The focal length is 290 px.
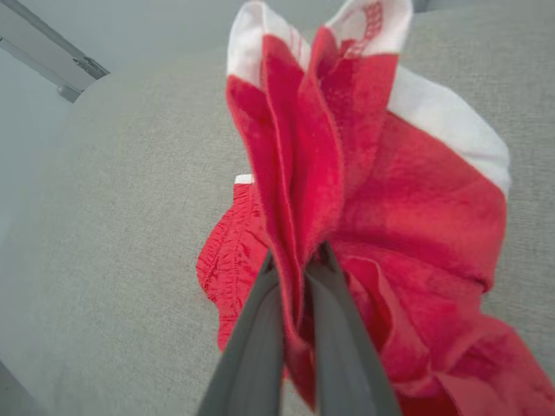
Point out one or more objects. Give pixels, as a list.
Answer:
- garment (357,173)

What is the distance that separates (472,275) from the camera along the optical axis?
0.380 feet

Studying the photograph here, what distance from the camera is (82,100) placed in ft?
1.70

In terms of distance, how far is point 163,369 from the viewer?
0.763 feet

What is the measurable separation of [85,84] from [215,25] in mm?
636

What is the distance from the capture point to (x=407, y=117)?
0.11 meters

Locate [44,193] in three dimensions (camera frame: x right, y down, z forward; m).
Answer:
(-0.360, -0.023, 0.445)

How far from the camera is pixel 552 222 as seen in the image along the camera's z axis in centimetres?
14.8

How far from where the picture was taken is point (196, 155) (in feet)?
0.97

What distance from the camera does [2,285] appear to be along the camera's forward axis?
1.390 ft

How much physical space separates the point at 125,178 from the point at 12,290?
252 millimetres

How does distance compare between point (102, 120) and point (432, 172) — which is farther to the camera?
point (102, 120)

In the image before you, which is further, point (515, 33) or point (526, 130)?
point (515, 33)

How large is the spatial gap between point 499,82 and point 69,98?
1217mm

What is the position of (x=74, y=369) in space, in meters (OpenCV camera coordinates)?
(-0.207, 0.165, 0.291)

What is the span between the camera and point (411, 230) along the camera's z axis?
0.11m

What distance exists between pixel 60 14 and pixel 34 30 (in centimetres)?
14.8

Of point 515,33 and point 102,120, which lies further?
point 102,120
